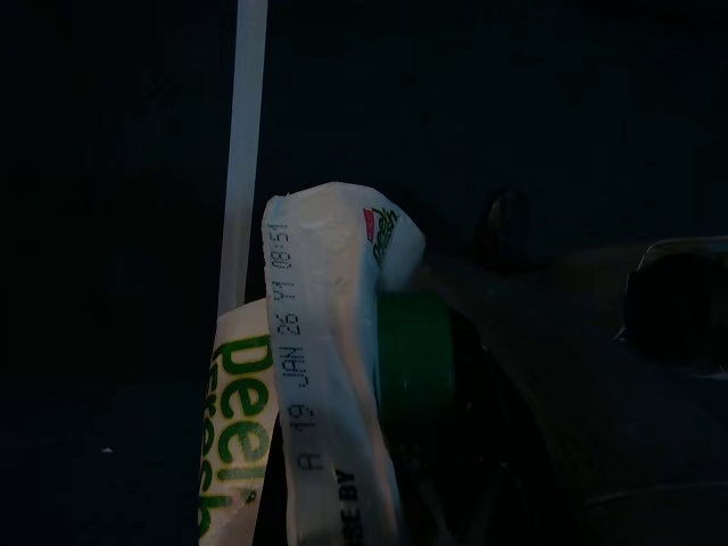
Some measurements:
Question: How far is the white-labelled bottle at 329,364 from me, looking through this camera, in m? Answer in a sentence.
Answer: The distance from the camera to the white-labelled bottle at 329,364 is 0.068 m.

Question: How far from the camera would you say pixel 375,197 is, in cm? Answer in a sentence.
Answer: Seen from the camera, pixel 375,197 lies at a depth of 9.3 cm.

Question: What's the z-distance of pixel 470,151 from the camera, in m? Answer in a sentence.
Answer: Pixel 470,151 has a depth from the camera of 0.611 m.

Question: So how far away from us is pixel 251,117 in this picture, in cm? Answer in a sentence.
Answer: Pixel 251,117 lies at roughly 54.1 cm from the camera.

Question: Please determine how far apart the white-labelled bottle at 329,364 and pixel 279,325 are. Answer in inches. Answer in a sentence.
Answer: The segment joining the white-labelled bottle at 329,364 and pixel 279,325 has a length of 0.4 in.

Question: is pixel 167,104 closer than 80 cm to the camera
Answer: yes

